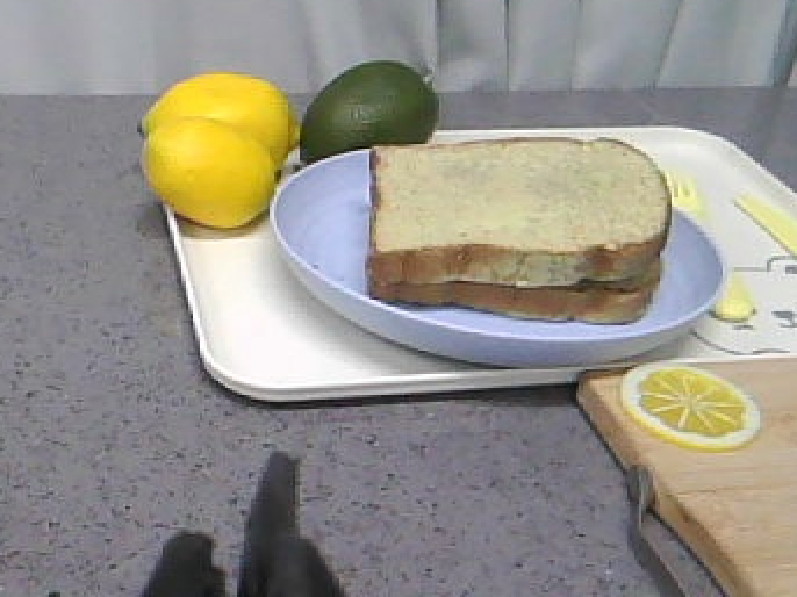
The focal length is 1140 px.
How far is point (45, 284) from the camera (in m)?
0.572
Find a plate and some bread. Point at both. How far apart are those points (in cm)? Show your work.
Plate: pixel (321, 207), depth ~ 62.5 cm
Bread: pixel (526, 212), depth ~ 54.5 cm
Difference across the image ~ 9.3 cm
Depth difference = 62.5 - 54.5 = 8.0 cm
Distance = sqrt(difference across the image**2 + depth difference**2) = sqrt(9.3**2 + 8.0**2) = 12.3 cm
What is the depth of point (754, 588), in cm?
41.4
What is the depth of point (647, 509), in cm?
46.0
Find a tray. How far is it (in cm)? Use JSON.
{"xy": [268, 340], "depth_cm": 54.4}
